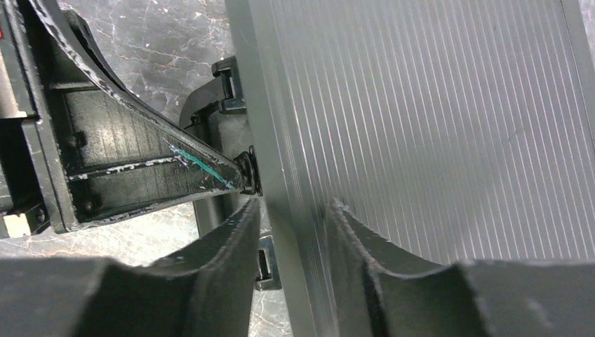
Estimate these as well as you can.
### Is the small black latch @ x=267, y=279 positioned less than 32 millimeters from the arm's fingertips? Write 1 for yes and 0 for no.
0

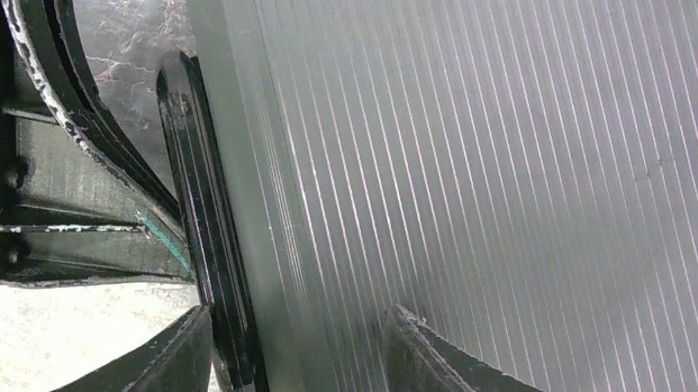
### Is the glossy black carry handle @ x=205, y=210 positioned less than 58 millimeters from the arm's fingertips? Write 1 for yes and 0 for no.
1

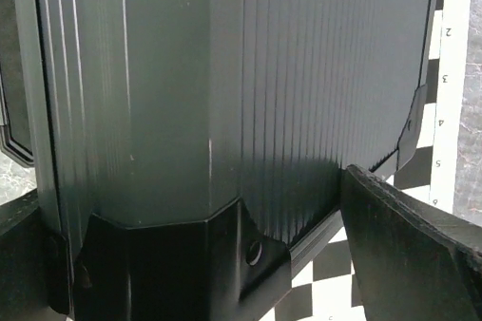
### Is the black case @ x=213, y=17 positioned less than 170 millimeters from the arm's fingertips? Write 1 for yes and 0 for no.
1

